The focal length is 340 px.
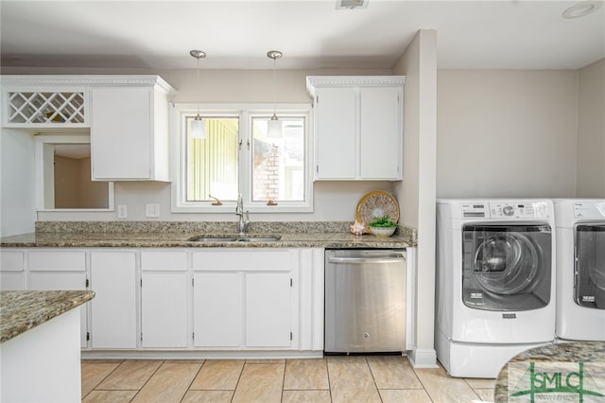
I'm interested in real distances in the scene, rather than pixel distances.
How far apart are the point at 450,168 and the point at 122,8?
289cm

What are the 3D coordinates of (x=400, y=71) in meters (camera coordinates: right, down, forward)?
(0.85, -1.13, 2.93)

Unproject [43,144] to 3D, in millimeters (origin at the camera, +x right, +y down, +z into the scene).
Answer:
(-2360, -522, 3084)

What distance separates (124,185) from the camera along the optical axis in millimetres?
3139

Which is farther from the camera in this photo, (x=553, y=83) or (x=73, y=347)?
(x=553, y=83)

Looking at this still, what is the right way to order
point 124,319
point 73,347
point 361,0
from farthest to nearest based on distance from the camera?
point 124,319 → point 361,0 → point 73,347

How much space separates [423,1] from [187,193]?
246cm

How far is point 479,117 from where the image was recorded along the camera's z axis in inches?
125

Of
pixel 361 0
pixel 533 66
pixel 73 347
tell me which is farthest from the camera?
pixel 533 66

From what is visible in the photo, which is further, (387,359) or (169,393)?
(387,359)

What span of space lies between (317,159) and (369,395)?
5.86 feet

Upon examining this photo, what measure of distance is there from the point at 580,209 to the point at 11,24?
13.5ft

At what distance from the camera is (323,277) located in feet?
8.38

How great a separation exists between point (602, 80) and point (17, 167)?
512 centimetres

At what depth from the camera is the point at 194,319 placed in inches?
100

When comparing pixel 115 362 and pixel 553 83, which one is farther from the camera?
pixel 553 83

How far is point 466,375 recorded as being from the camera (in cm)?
230

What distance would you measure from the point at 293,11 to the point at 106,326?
103 inches

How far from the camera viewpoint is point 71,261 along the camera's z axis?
2520 mm

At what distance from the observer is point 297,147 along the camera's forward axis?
3258 mm

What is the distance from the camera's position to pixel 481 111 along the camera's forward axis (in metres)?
3.17

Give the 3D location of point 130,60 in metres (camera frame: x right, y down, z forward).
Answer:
(-1.50, -1.24, 2.96)

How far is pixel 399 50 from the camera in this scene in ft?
9.18
